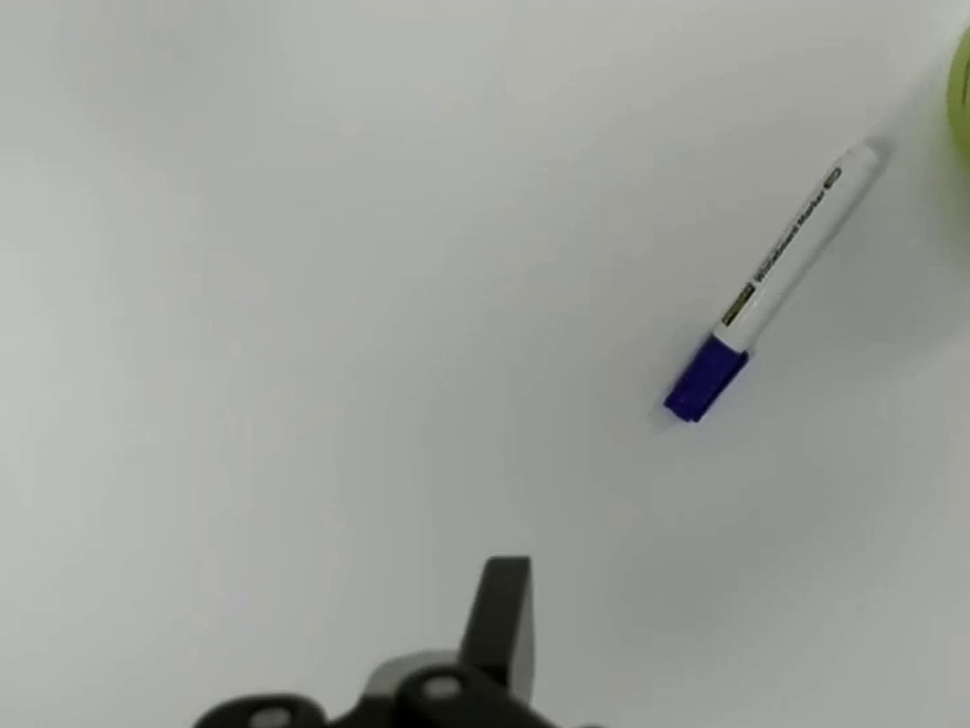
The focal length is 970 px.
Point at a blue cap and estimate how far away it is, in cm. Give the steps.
Location: (713, 367)
Opposite edges: (675, 415), (729, 347)
Apparent span = sqrt((729 - 675)^2 + (415 - 347)^2) = 87 px
Physical span ≈ 3.7 cm
Distance = focal length * physical span / apparent span = 970 * 3.7 / 87 = 41.3 cm
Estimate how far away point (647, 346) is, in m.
0.420
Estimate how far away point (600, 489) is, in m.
0.446
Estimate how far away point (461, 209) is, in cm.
39.4
